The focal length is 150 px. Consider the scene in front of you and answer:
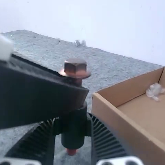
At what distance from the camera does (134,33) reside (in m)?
0.409

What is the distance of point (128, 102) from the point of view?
225 millimetres

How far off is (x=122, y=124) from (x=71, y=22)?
0.447m

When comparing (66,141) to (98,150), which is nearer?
(98,150)

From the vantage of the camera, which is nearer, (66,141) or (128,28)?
(66,141)

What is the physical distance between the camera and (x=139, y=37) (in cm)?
40.6

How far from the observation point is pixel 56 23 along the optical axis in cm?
55.2

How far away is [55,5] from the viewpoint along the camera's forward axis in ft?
1.724

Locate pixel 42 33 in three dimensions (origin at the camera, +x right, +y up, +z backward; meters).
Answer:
(-0.159, 0.193, -0.614)

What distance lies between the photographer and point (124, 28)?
0.419 metres

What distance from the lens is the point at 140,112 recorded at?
0.206 metres

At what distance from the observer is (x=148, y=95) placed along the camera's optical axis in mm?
237

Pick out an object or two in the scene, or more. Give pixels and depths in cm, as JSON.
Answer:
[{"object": "black sleeve", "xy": [73, 128], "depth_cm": 10.4}]

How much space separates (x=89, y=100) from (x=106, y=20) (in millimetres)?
301

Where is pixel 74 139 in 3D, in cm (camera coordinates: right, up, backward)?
(-0.6, -3.9, -10.7)

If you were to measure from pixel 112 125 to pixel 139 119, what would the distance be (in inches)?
2.28

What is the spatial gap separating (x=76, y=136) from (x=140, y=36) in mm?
369

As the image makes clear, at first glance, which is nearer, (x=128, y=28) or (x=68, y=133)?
(x=68, y=133)
